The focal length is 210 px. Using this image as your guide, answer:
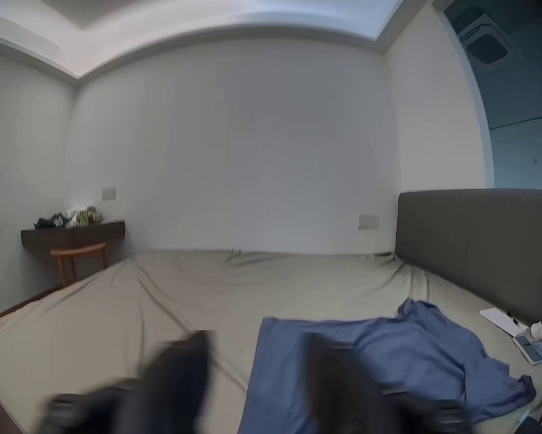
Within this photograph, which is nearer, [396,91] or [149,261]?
[149,261]

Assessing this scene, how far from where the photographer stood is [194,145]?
57.43 inches

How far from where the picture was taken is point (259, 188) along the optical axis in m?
1.480

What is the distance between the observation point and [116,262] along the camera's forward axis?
1499 mm

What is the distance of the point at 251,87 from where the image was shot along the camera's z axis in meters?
1.440

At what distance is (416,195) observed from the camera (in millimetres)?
1196

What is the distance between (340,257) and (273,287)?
728 millimetres

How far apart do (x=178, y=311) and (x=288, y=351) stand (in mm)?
387

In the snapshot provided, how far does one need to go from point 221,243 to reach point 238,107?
1.047 m

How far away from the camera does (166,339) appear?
0.434 m

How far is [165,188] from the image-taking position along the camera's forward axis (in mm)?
1473

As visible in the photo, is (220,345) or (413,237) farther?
(413,237)

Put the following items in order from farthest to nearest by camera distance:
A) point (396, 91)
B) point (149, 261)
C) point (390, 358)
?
point (396, 91), point (149, 261), point (390, 358)

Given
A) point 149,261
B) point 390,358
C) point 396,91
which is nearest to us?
point 390,358

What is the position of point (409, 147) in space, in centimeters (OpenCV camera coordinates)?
(106.5, -56.4, 132.2)

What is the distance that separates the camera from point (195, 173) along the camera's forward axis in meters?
1.470

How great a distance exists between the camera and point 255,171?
1.474 meters

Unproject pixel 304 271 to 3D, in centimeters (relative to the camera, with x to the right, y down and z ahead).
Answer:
(18.4, 29.3, 109.4)

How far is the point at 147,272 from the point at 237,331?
2.336ft

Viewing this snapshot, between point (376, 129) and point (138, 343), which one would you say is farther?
point (376, 129)

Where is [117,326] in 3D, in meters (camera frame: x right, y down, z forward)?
(-0.458, 0.315, 0.440)

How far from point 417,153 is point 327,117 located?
724mm

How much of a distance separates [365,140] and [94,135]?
2.430m
